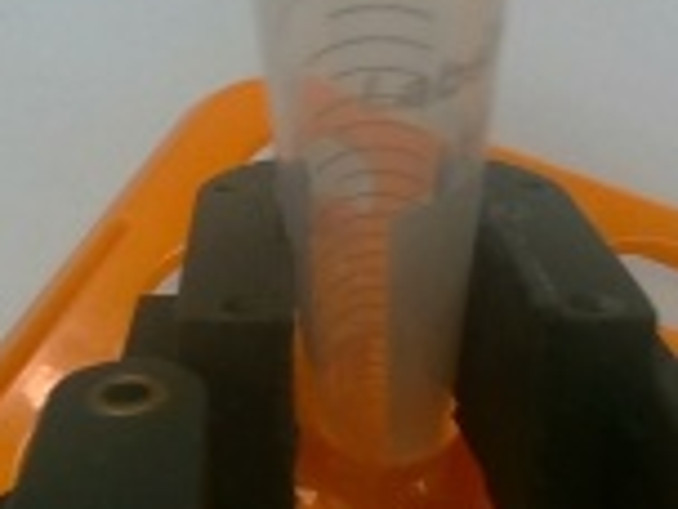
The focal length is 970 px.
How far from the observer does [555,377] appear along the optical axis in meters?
0.07

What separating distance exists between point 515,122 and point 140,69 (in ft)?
0.26

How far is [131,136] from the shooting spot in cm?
19.5

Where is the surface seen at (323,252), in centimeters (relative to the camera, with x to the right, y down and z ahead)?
(-0.1, 0.0, 7.9)

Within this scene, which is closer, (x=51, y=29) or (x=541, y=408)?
(x=541, y=408)

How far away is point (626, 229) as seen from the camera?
4.72 inches

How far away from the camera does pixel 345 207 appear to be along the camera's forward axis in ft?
0.24

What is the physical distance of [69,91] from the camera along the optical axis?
20.2 centimetres

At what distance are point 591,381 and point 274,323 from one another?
0.98 inches

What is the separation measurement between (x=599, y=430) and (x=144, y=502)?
0.119ft

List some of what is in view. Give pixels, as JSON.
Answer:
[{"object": "orange-capped clear tube", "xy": [385, 55]}]

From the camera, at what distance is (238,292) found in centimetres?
7.9

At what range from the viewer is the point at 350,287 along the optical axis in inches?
3.17

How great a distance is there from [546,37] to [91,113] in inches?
3.82

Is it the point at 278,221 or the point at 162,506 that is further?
the point at 278,221

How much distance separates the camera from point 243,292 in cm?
7.9

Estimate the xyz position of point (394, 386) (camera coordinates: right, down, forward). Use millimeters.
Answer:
(5, 12, 87)
